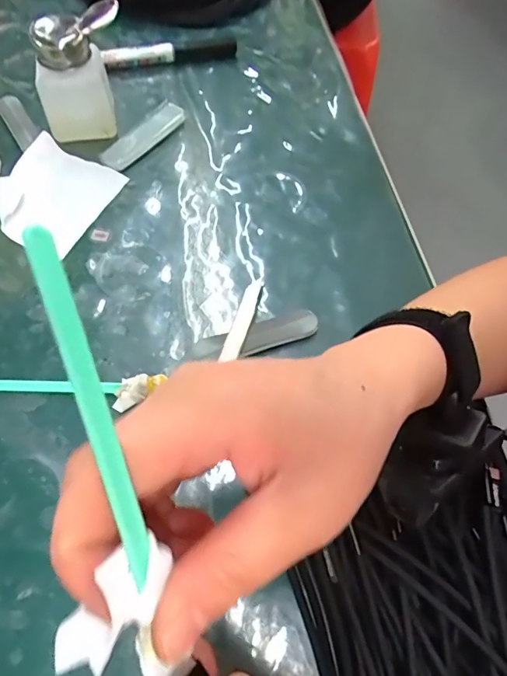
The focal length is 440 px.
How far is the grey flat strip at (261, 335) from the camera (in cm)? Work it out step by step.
Edges: (189, 358), (317, 318)
True span ≈ 8.9 cm
Apparent span = √((317 - 189)² + (358 - 318)²) = 134 px
Depth = focal length · true span / apparent span = 440 · 8.9 / 134 = 29.2 cm
